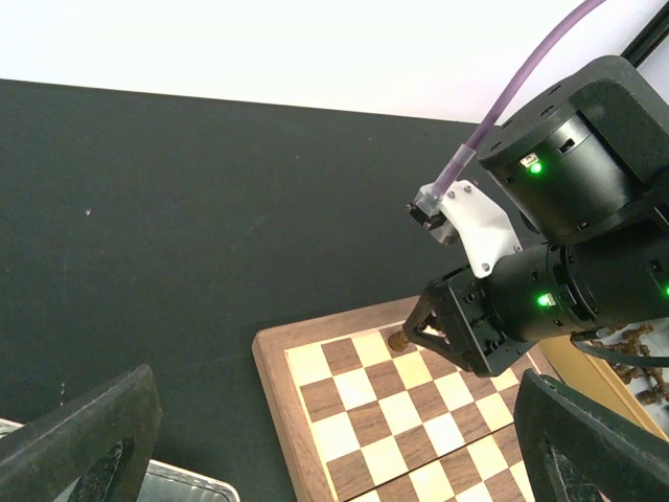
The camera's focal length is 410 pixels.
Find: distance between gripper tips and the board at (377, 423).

26.1 cm away.

